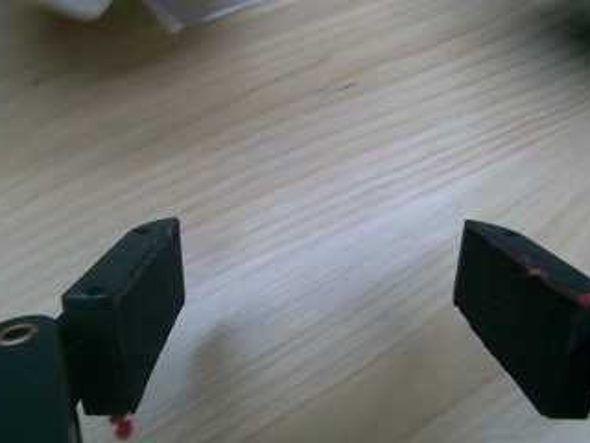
point <482, 82> distance from lens = 17.7 cm.
farther item, point <218, 322> vs point <72, 91> = Point <72, 91>.
point <327, 298> camera depth = 12.3 cm.
